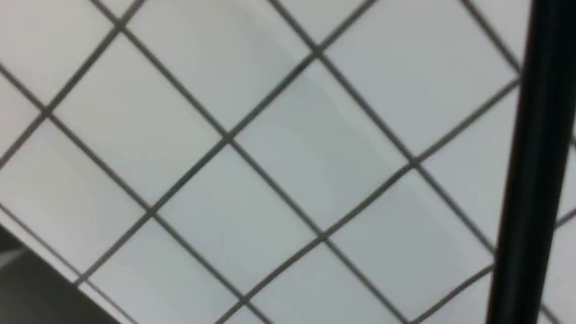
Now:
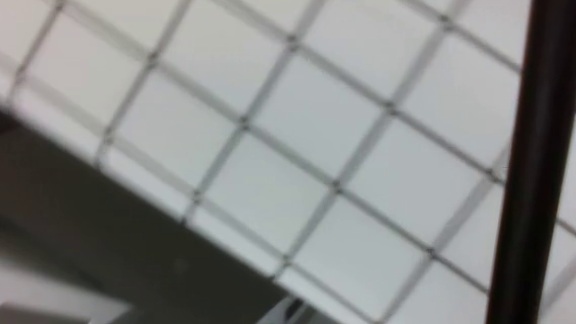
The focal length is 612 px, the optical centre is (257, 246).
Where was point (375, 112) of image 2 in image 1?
[305, 238]
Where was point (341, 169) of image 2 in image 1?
[250, 288]
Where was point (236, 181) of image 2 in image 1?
[120, 275]
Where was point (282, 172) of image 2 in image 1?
[179, 277]
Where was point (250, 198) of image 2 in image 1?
[135, 297]
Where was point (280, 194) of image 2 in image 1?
[172, 300]
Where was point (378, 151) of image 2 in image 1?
[298, 277]
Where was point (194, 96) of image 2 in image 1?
[79, 169]
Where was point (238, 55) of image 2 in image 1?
[145, 130]
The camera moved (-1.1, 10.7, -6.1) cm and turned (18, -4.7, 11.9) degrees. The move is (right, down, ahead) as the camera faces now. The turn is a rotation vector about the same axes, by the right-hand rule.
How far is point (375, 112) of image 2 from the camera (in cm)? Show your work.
In image 1: (305, 238)
Lens distortion: small
With the camera's turn undone = (305, 238) rotated by (-18, 4.7, -11.9) degrees = (377, 420)
Disparity in y = 420 - 112 = 308 px
Pixels from centre = 420 - 246 = 174 px
Depth = (focal length * move down - pixels from centre * move ahead) / disparity = (612 * 10.7 - 174 * (-6.1)) / 308 = (6548.4 - (-1061.4)) / 308 = 7609.8 / 308 = 24.7 cm
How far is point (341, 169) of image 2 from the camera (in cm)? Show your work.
In image 1: (250, 288)
Lens distortion: small
With the camera's turn undone = (250, 288) rotated by (-18, 4.7, -11.9) degrees = (332, 487)
Disparity in y = 487 - 169 = 318 px
Pixels from centre = 487 - 246 = 241 px
Depth = (focal length * move down - pixels from centre * move ahead) / disparity = (612 * 10.7 - 241 * (-6.1)) / 318 = (6548.4 - (-1470.1)) / 318 = 8018.5 / 318 = 25.2 cm
